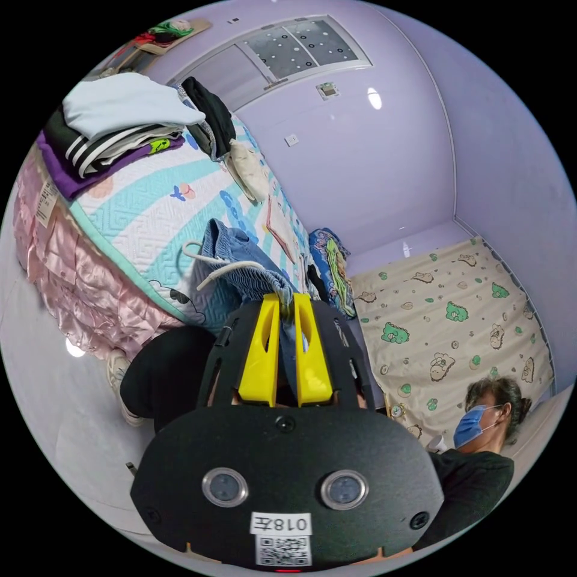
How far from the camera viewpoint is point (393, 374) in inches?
57.15

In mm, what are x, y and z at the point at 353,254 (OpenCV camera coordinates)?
(1088, -680, 2765)

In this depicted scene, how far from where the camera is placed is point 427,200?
6.295 feet

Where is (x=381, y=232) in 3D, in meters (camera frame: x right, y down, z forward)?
(1.498, -1.001, 2.444)

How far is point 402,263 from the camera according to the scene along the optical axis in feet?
6.996

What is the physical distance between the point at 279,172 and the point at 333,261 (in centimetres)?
131.6

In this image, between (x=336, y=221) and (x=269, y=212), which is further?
(x=336, y=221)

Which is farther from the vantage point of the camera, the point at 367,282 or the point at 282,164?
the point at 367,282

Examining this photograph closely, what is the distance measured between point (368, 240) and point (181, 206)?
110.09 inches

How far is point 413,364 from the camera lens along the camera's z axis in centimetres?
139.3

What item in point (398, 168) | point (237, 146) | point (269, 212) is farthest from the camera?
point (398, 168)

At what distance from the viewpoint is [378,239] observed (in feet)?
8.352

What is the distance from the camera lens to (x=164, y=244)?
0.312 m

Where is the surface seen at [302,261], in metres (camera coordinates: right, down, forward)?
(0.105, -0.284, 1.473)

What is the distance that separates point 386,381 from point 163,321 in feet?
6.310

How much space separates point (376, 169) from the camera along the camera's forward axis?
169.3 centimetres

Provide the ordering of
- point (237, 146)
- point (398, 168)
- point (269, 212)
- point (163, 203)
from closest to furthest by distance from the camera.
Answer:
1. point (163, 203)
2. point (237, 146)
3. point (269, 212)
4. point (398, 168)

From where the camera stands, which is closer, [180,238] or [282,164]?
[180,238]

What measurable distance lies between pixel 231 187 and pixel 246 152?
25.0cm

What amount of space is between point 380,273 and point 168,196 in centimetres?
249.9

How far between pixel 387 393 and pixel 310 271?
58.02 inches

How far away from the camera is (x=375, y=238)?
2535mm

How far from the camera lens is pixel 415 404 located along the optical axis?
1168 mm
